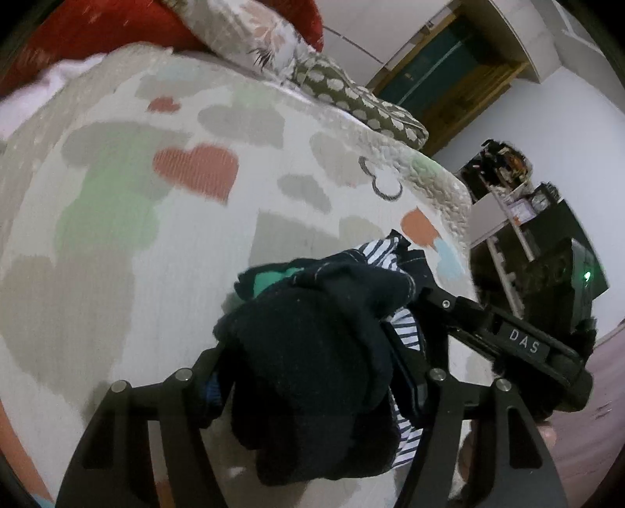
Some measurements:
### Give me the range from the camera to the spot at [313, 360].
85 mm

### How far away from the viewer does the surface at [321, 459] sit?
65 mm

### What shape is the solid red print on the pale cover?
It is shaped like a heart.

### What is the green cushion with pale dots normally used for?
Resting the head or back

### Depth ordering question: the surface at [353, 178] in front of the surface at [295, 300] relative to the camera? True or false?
false

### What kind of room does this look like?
It looks like a bedroom.

